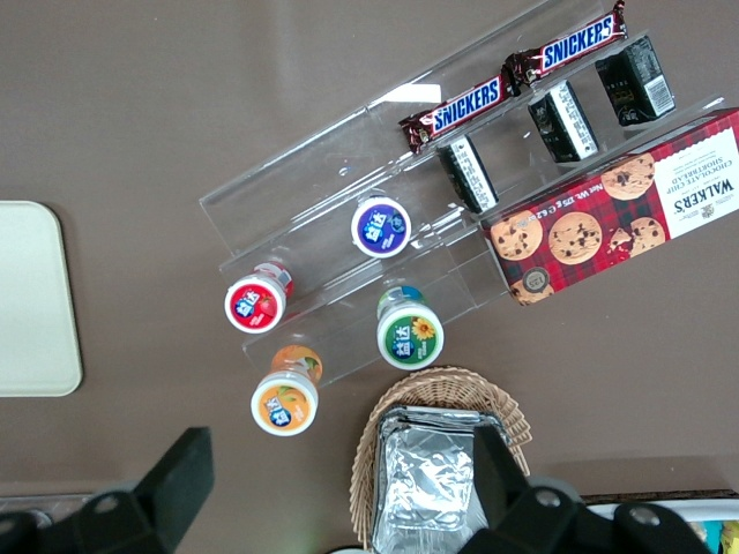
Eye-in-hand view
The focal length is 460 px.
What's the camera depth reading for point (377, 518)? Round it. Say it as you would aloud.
Fifty-six centimetres
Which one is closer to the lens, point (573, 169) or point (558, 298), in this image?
Point (573, 169)
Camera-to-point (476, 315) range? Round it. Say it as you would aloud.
Sixty-one centimetres
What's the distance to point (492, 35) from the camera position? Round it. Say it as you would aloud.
Fifty-three centimetres
